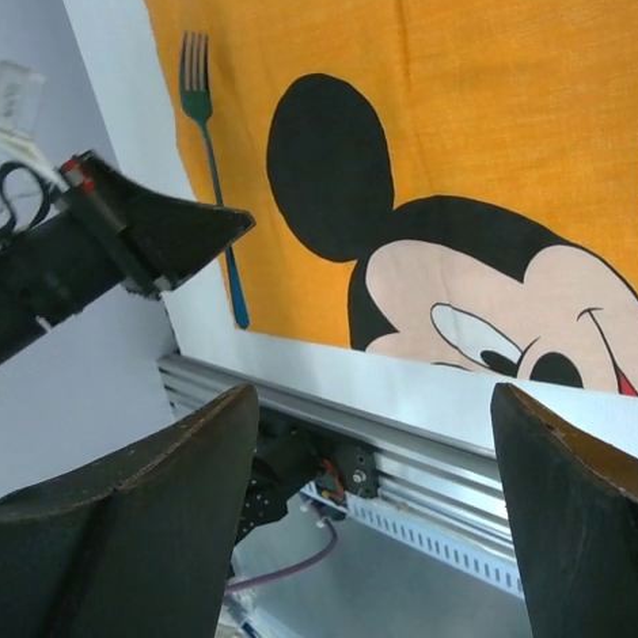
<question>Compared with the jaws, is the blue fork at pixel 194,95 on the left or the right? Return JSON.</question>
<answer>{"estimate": "left"}</answer>
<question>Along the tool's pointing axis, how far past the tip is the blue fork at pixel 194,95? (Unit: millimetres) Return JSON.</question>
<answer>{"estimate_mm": 372}</answer>
